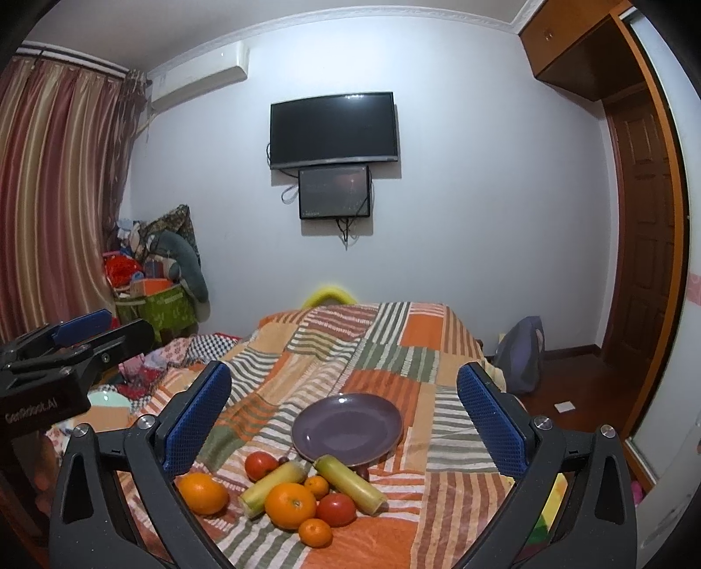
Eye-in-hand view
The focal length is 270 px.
Estimate the camera's range to the spot at (326,326). Answer in cm. Digits only.
=> 78.6
If you stretched a string from the plate at (347,426) straight to the television at (334,130), how long would it be, in cm? Digits only.
=> 141.0
Say whether the spot at (305,125) is located less than 200cm from the camera that shot this.
=> yes
Depth check: which is nearer the camera, the plate at (347,426) or the lone orange at (202,493)?
=> lone orange
In this picture, how far from the camera is the television at (334,130), in cm? Digits only.
=> 129.6
Checking: how far is the spot at (492,296) from my camera right now, in cm? Digits only.
=> 146.0
How far are the lone orange at (202,493) and the spot at (410,296) from each other, in cm? Digits only.
=> 143.3
